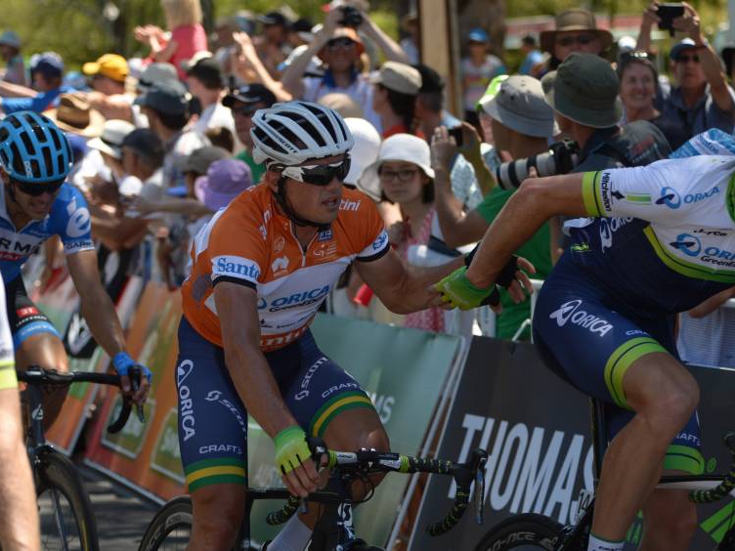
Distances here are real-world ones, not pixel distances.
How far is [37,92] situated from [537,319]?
23.1 m

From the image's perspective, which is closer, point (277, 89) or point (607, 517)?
point (607, 517)

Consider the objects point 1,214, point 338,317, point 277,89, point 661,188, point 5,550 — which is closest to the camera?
point 5,550

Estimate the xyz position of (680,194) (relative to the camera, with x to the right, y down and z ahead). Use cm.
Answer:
(103, -26, 896)

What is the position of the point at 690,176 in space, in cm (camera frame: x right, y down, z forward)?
(107, -33, 905)

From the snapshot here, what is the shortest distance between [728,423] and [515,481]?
1920 mm

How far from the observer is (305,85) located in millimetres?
22551

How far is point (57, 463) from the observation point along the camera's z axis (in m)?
12.3

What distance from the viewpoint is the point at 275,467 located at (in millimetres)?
15707

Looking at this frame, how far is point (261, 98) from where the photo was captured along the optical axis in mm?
20209

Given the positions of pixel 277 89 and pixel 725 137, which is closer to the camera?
pixel 725 137

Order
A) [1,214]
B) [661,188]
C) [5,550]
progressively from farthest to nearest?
[1,214]
[661,188]
[5,550]

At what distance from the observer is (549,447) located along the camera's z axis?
12.8 metres

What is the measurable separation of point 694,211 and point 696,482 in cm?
94

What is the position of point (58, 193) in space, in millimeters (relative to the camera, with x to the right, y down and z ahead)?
(-1492, -394, 13182)

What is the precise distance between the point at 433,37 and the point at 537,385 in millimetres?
10281

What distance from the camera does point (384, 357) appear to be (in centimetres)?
1514

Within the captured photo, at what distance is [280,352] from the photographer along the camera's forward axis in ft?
36.1

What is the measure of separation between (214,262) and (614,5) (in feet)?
179

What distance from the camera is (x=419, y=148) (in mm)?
16217

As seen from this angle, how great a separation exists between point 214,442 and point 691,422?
1.75 metres

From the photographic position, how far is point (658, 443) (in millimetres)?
8736

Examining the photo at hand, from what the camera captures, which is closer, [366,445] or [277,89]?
[366,445]
